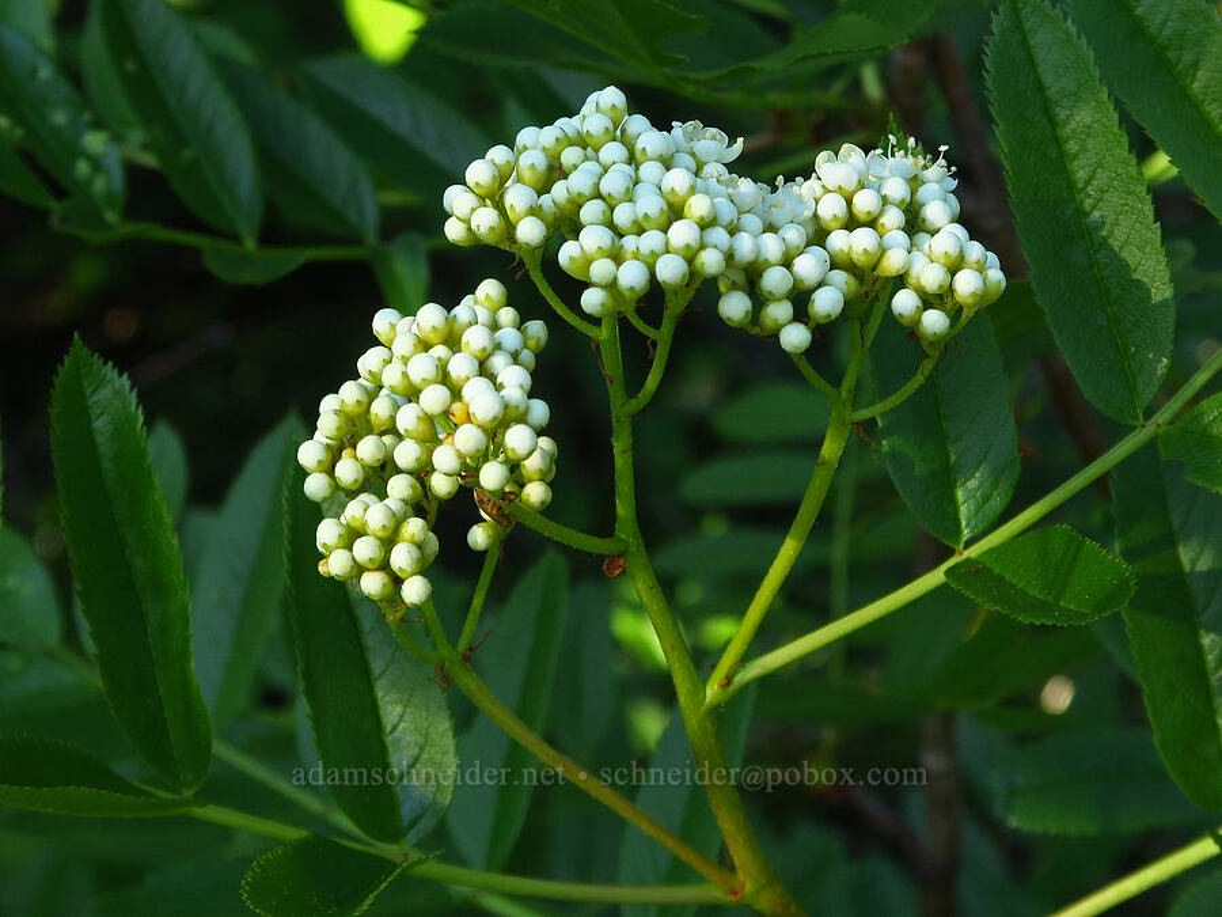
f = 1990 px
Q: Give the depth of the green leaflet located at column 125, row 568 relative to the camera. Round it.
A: Estimated at 8 in.
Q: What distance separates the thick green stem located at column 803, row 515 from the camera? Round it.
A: Estimated at 7 in.
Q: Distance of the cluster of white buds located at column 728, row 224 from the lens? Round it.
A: Maybe 7 in.
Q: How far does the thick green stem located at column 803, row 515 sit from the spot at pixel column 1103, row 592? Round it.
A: The distance is about 1 in.
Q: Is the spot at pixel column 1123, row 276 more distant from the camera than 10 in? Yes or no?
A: No.
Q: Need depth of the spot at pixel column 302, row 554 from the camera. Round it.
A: Approximately 8 in.
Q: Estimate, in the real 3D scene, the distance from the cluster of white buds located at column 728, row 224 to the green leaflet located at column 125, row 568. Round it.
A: ~3 in
